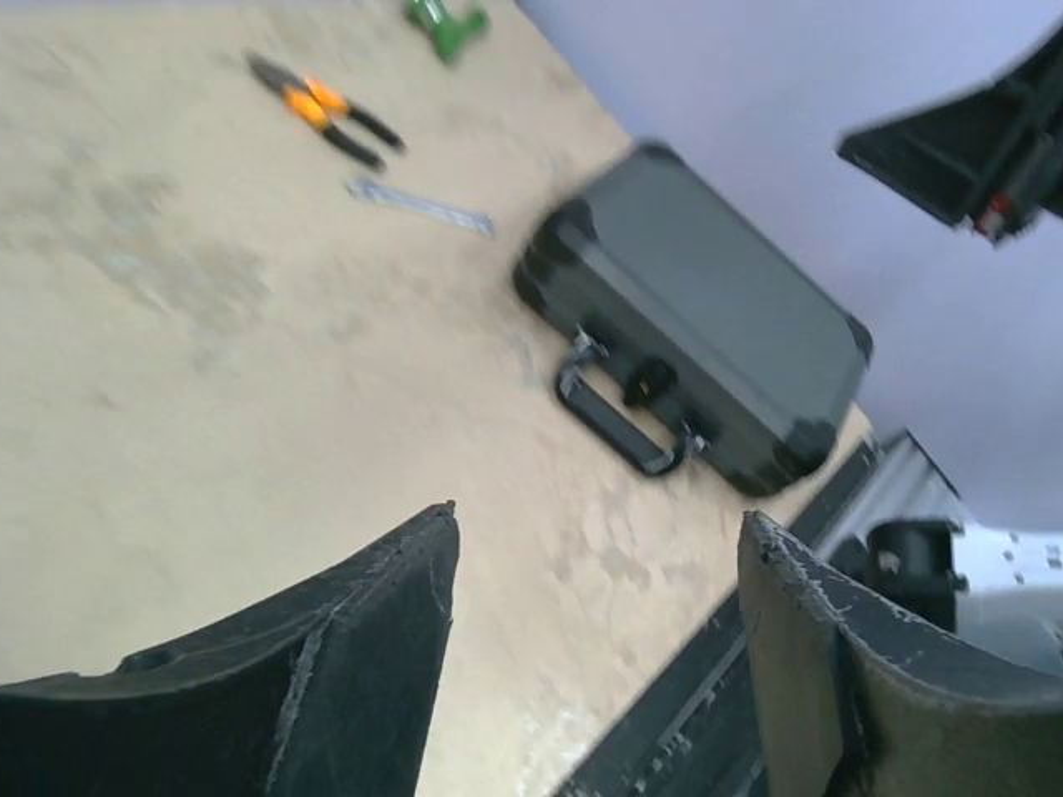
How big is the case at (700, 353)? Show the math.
Real size ≈ 31.3 cm
Edges: (548, 215), (822, 464)
Size in pixels = sqrt((822 - 548)^2 + (464 - 215)^2) = 370 px
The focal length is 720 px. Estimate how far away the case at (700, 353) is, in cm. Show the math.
Depth = focal length * real size / size in pixels = 720 * 31.3 / 370 = 60.9 cm
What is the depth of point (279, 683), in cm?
7.0
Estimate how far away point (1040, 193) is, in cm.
31.7
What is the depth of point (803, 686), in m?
0.093
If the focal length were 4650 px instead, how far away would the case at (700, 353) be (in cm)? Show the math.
Depth = focal length * real size / size in pixels = 4650 * 31.3 / 370 = 393.4 cm
